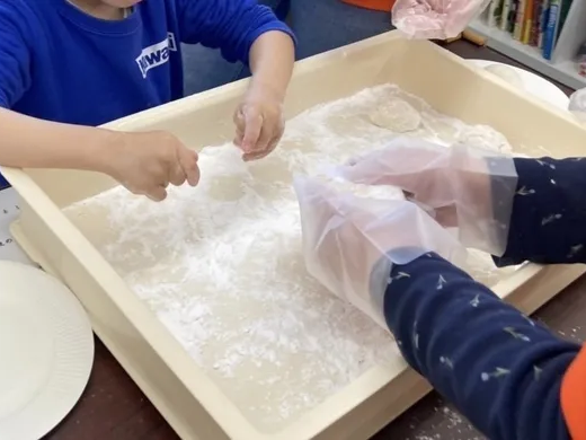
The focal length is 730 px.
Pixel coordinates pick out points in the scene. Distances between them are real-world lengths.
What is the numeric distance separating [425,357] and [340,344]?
0.12 metres

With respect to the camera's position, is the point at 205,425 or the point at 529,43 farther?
the point at 529,43

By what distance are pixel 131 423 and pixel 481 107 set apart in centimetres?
54

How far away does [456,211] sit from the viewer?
640 millimetres

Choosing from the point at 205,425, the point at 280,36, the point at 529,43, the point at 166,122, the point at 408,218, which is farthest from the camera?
the point at 529,43

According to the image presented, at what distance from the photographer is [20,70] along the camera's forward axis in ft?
2.20

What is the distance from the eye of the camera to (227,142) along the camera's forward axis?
75cm

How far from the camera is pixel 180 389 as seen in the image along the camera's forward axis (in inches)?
18.2

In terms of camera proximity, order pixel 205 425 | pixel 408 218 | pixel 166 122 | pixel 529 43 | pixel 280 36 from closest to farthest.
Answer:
pixel 205 425
pixel 408 218
pixel 166 122
pixel 280 36
pixel 529 43

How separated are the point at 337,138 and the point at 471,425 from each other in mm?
364

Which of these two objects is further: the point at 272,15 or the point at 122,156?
the point at 272,15

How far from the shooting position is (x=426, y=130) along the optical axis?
2.73 feet

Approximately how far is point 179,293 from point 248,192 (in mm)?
152

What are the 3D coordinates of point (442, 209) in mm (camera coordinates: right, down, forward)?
(132, -9, 649)

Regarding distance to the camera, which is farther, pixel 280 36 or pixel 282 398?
pixel 280 36

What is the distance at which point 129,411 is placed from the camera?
1.63 feet

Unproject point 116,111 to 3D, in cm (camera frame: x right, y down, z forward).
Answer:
(-19, -12, 79)

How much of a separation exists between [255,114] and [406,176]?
0.50 ft

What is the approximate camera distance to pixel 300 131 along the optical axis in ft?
2.59

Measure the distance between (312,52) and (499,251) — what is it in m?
0.50

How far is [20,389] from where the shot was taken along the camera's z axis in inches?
18.8

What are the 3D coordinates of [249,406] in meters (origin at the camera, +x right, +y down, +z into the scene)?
(-0.03, 0.13, 0.52)

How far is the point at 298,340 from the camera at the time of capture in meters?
0.57
